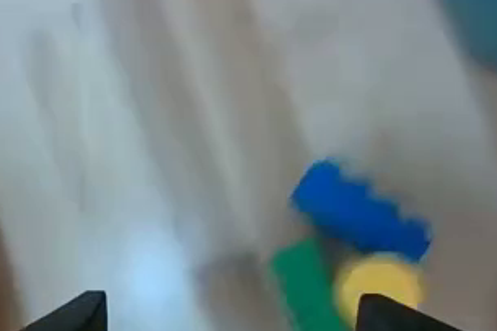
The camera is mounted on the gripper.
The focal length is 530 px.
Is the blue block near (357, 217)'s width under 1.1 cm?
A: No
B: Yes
A

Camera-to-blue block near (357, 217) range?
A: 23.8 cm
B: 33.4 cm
A

